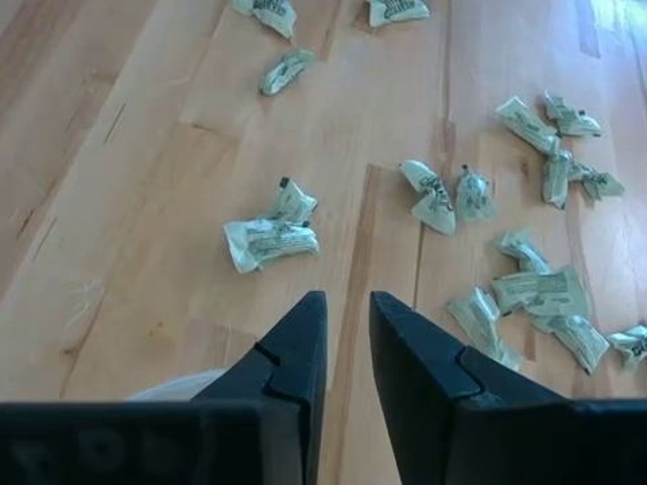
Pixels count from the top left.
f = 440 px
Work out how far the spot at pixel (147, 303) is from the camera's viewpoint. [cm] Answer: approximately 23.5 cm
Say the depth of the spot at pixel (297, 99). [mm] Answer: approximately 316 mm
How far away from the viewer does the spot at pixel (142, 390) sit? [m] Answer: approximately 0.218 m
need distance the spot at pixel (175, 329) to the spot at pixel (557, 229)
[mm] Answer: approximately 278 mm
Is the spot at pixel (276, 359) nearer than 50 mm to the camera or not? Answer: no
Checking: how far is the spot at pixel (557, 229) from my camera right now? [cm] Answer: approximately 33.1 cm
